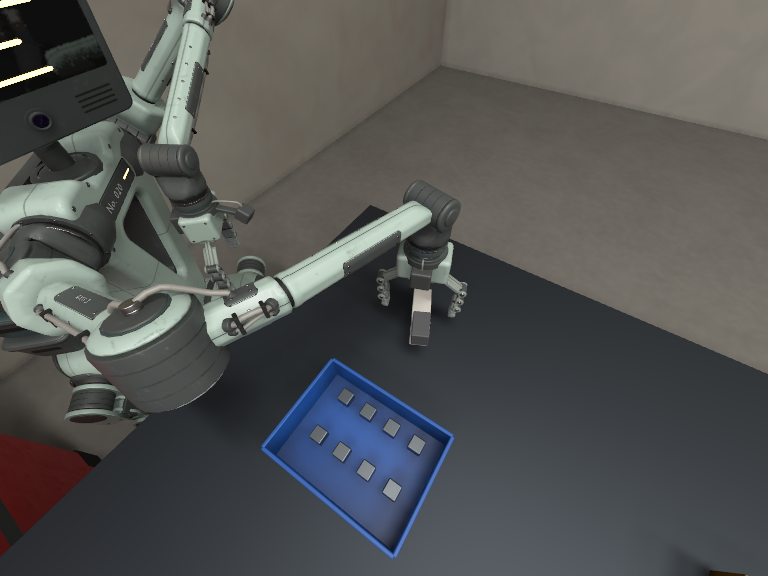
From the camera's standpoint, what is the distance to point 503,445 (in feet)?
1.694

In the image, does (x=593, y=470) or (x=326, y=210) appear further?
(x=326, y=210)

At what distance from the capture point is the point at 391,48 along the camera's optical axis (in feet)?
9.079

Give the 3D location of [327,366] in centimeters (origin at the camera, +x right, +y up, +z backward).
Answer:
(-9.2, -12.8, -53.2)

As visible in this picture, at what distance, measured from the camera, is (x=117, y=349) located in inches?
9.34

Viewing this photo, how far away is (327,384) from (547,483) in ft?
1.218

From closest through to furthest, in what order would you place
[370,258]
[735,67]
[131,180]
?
[370,258], [131,180], [735,67]

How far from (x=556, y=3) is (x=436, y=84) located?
3.699 ft

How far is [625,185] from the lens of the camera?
7.458 ft

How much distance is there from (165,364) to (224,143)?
6.597 feet

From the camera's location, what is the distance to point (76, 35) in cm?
42.5

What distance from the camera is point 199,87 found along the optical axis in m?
0.519

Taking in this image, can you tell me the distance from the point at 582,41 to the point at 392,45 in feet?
5.392

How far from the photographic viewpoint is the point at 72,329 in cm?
32.1

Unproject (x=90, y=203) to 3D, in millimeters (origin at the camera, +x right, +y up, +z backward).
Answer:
(-473, 136, -524)

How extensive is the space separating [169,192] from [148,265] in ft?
0.741

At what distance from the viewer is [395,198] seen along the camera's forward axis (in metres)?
2.225

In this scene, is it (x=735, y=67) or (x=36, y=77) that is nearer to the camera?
(x=36, y=77)

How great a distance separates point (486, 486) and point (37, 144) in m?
0.809

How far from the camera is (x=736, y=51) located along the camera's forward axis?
2.382m

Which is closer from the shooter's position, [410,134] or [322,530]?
[322,530]

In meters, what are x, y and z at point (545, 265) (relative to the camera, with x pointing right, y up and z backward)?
(0.916, 0.128, -1.847)

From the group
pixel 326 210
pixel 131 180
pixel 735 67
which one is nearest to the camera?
pixel 131 180
